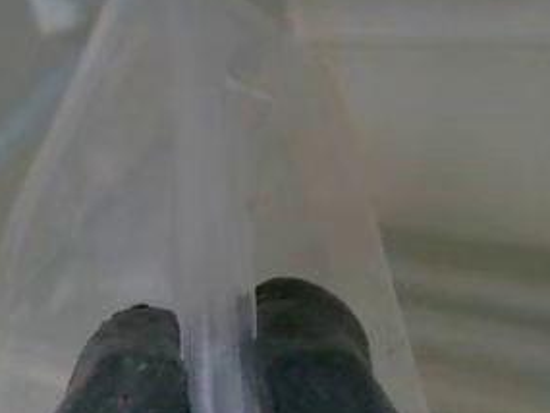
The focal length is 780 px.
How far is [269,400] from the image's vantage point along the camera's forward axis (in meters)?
0.068

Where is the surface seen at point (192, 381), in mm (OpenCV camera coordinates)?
(-8, 16, 70)

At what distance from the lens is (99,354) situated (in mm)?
72

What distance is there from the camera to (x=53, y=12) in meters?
0.245

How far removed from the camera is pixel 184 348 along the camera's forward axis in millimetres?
74

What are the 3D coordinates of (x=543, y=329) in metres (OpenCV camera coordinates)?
(0.132, 0.063, 0.413)

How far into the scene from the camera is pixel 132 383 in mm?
67

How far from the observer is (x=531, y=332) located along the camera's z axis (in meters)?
0.411

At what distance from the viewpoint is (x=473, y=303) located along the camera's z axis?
0.430m

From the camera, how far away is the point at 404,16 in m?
0.381

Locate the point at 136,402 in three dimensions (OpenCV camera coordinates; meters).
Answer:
(-0.012, 0.017, 0.065)

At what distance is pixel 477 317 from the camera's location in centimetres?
42.3
